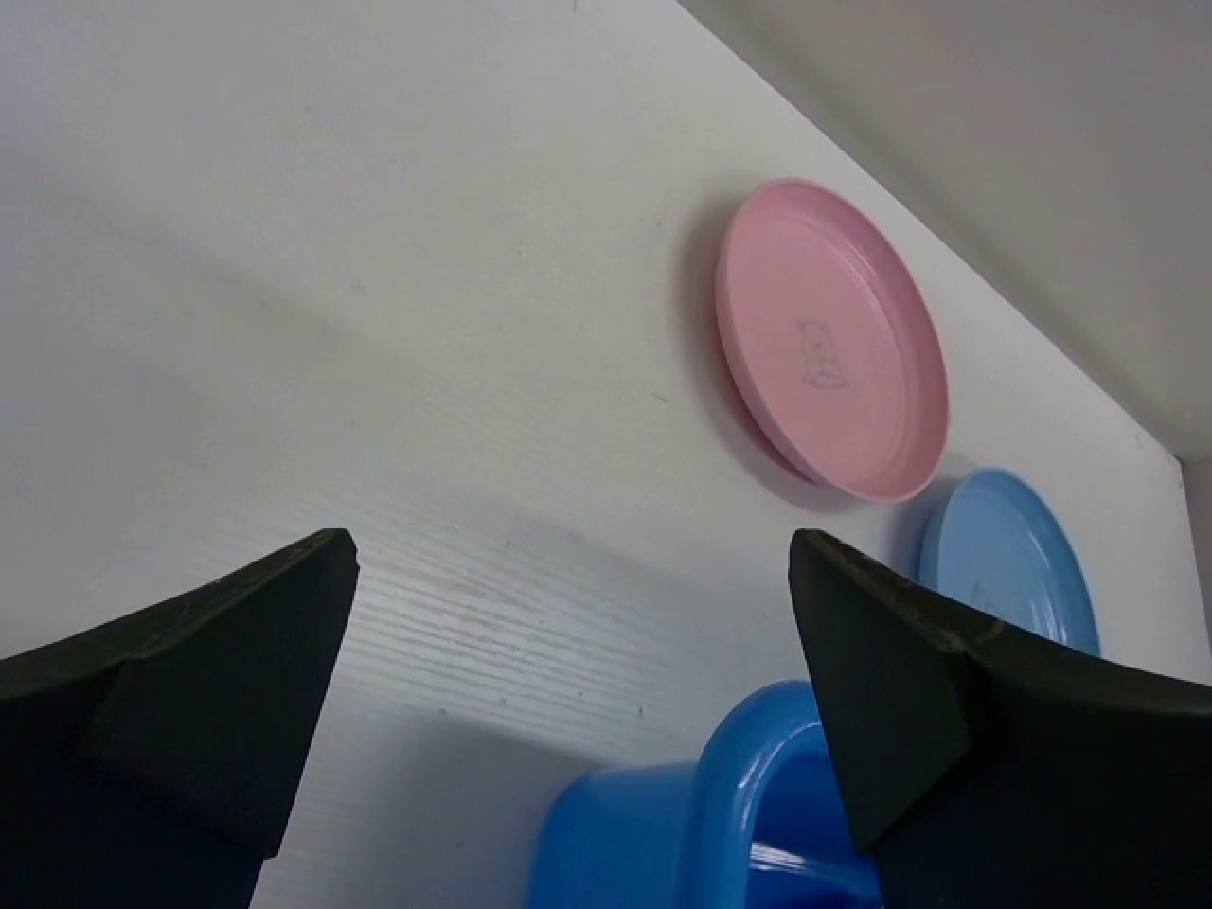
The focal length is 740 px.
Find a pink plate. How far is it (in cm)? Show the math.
Position in the image: (830, 341)
Edge pixels: (756, 194), (907, 497)
Span in pixels = sqrt((907 - 756)^2 + (497 - 194)^2) = 339 px
Physical span: about 19.7 cm
Depth = focal length * physical span / span in pixels = 740 * 19.7 / 339 = 43.0 cm
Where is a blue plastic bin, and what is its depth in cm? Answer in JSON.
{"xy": [739, 828], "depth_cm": 17.1}
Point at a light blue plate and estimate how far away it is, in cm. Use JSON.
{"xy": [998, 557], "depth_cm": 50.8}
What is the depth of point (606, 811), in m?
0.233
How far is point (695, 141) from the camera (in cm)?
43.5
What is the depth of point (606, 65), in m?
0.407
